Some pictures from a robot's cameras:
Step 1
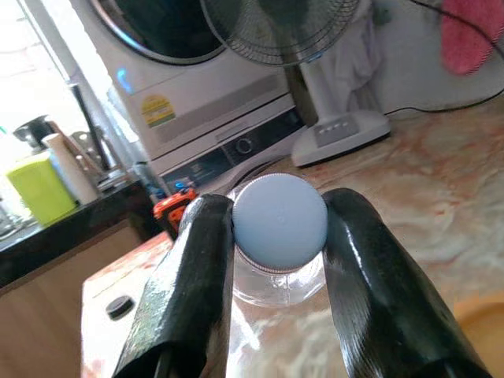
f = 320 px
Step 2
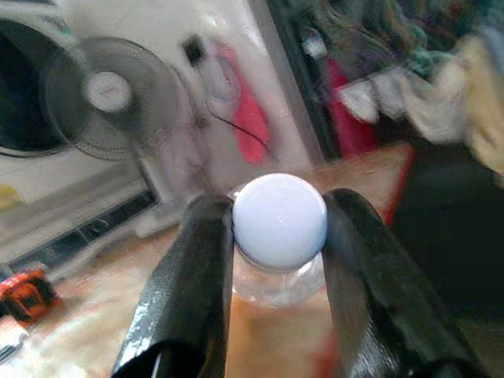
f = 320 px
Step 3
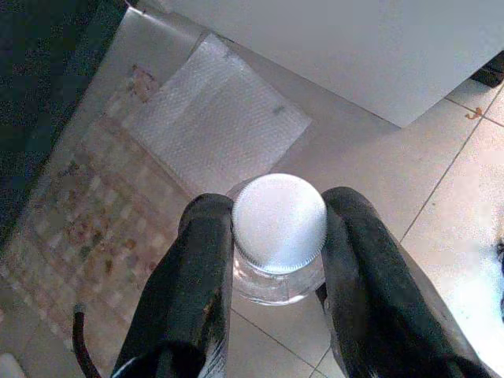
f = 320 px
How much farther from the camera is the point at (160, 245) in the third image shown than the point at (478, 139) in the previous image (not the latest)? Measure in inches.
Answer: 4.7
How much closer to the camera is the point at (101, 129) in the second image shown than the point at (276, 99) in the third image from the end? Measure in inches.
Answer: 8.3
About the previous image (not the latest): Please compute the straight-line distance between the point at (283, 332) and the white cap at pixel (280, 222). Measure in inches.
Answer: 11.4
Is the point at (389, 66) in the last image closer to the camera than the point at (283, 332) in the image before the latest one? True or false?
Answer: false
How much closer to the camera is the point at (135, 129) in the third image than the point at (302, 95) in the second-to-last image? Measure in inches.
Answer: 11.5
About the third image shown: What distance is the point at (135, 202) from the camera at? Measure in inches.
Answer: 28.5
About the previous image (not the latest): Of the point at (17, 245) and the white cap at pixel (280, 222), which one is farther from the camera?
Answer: point at (17, 245)
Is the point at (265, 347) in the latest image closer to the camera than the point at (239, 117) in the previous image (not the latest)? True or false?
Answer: true
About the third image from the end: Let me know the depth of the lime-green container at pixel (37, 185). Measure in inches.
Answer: 38.0
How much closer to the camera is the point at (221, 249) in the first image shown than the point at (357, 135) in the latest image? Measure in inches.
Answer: 21.8
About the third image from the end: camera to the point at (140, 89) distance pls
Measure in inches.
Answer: 35.3
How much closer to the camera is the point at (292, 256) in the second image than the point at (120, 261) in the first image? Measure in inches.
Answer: 24.0
